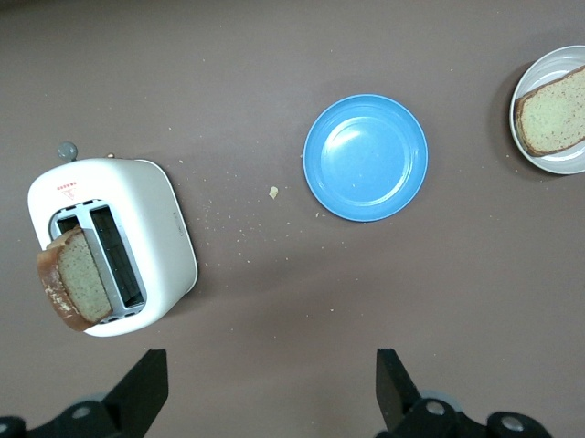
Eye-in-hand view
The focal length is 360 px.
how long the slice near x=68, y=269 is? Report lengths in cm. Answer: Maybe 10.3 cm.
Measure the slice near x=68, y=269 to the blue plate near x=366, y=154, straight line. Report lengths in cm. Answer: About 43.9 cm apart.
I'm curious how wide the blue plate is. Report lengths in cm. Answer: About 19.8 cm.
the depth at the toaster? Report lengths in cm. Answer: That's 42.1 cm.
